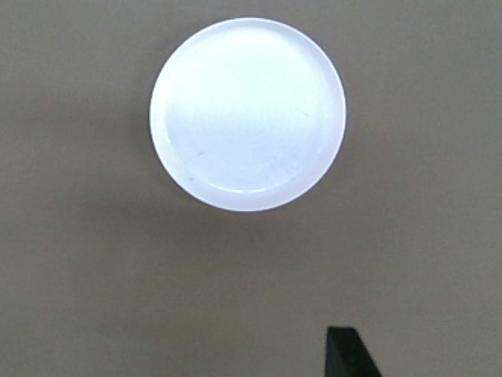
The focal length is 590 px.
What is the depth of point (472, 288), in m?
0.604
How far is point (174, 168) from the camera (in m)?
0.566
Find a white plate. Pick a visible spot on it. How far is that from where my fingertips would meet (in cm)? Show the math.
Where the fingertips would meet: at (159, 340), depth: about 16.4 cm
White plate: at (246, 98), depth: about 55.9 cm
Ahead = object depth - fingertip depth = 55.9 - 16.4 = 39.5 cm
Right of the fingertips: about 5.7 cm
Down from the fingertips: about -8.7 cm
Distance = sqrt(ahead^2 + right^2 + down^2) = sqrt(39.5^2 + 5.7^2 + (-8.7)^2) = 40.8 cm
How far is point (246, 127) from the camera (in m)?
0.565
